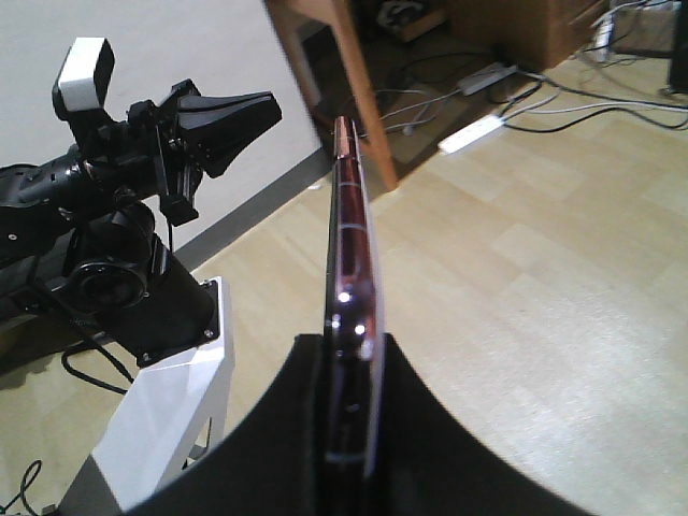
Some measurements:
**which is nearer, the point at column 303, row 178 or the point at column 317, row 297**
point at column 317, row 297

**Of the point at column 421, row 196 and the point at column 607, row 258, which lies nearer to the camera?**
point at column 607, row 258

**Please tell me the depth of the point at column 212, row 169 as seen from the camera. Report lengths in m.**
0.42

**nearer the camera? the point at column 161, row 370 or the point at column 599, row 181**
point at column 161, row 370

